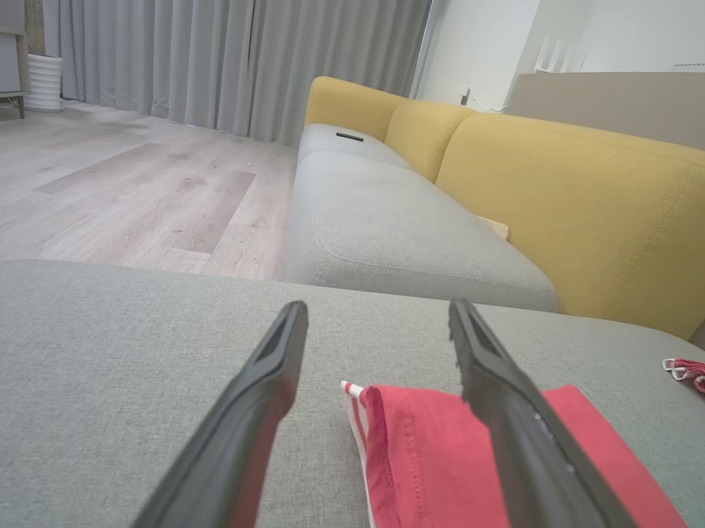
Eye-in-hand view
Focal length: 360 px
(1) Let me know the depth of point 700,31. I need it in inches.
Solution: 44.1 in
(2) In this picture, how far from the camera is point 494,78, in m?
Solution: 1.934 m
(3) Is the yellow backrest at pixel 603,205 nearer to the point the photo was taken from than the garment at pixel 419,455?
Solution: no
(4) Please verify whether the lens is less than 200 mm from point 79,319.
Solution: no
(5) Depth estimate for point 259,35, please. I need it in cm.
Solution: 326.0 cm
